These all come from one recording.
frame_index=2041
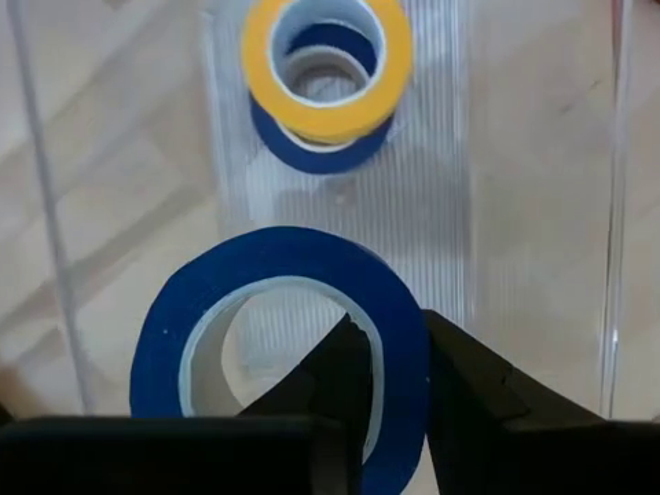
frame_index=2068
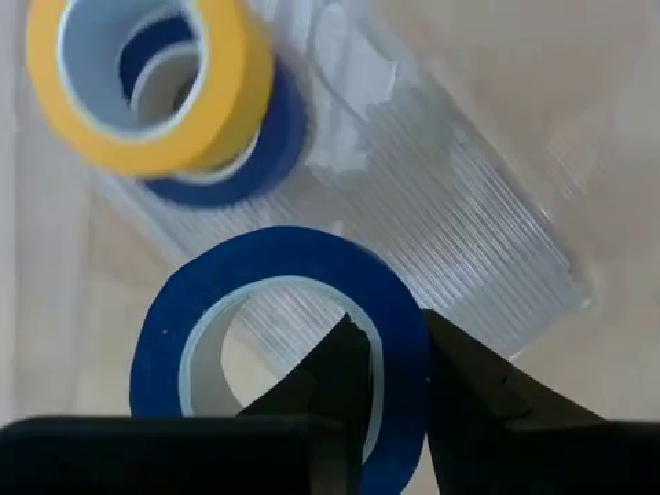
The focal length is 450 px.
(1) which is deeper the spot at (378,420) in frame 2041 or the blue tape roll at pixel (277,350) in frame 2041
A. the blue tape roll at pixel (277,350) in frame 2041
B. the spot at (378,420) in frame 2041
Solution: A
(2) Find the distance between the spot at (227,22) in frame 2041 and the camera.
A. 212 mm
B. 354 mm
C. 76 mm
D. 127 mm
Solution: A
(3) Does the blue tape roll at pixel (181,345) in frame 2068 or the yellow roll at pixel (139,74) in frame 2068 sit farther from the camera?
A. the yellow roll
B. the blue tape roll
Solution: A
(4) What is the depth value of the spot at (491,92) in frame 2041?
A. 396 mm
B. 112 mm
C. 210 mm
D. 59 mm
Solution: C
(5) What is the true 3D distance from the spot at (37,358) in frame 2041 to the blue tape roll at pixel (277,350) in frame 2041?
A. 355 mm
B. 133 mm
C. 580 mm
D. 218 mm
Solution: B
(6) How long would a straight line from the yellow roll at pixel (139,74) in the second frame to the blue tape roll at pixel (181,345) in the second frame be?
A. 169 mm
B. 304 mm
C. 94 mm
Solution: C
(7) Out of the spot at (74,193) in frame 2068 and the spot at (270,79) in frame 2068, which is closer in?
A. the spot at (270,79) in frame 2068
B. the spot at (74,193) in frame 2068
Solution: A
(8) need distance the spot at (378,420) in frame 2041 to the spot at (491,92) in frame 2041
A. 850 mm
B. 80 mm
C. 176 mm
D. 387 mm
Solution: C
